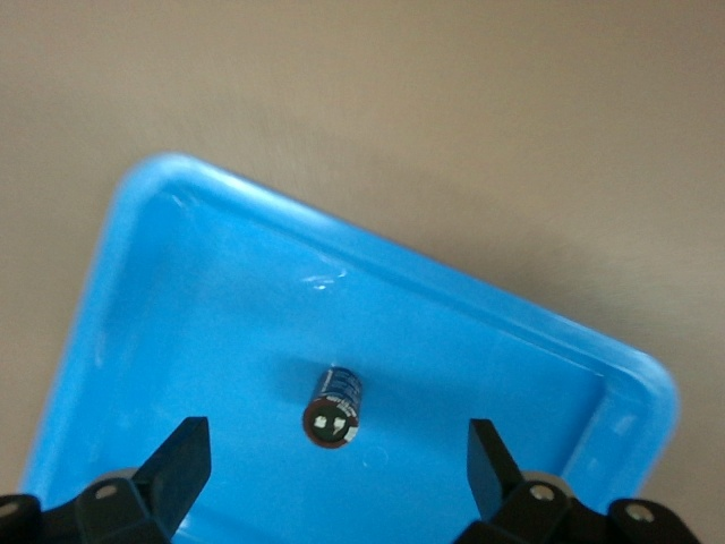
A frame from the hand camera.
What are the coordinates, in cm, of the capacitor in a camera-centered frame with axes x right, y up, z backward?
(-1.8, -7.4, -22.8)

